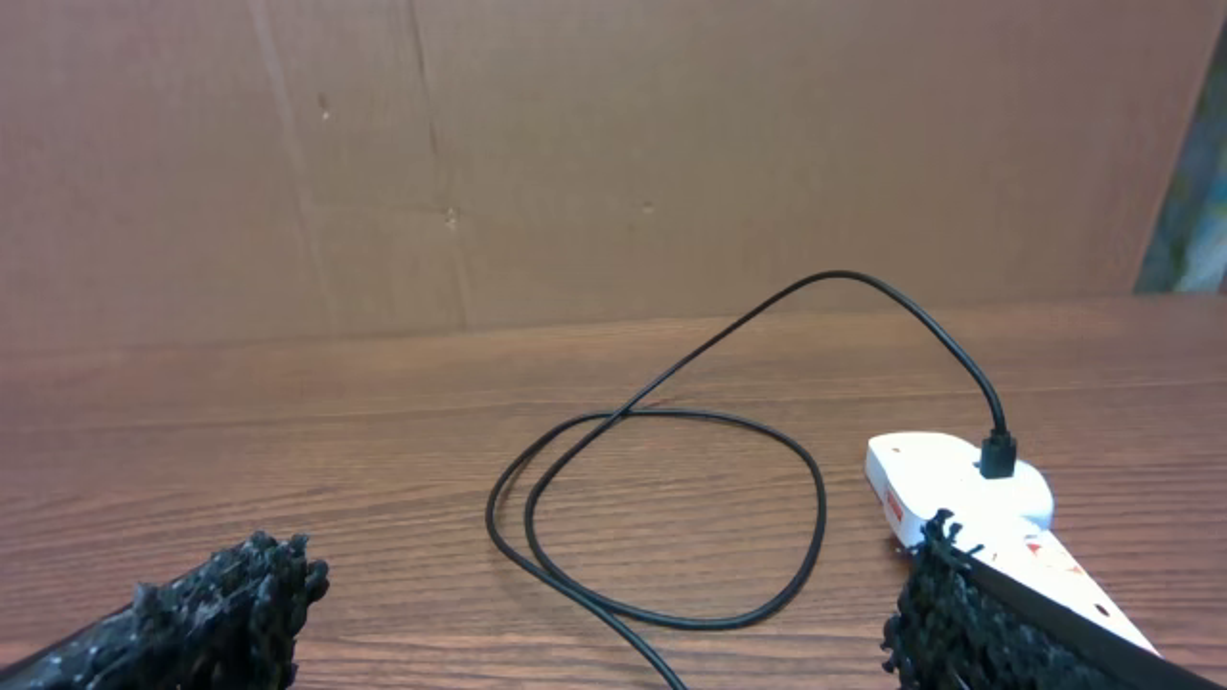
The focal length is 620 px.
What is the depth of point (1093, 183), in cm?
56.6
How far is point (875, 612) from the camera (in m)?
0.30
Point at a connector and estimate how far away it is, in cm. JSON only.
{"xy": [999, 451], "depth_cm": 29.0}
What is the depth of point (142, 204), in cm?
61.4
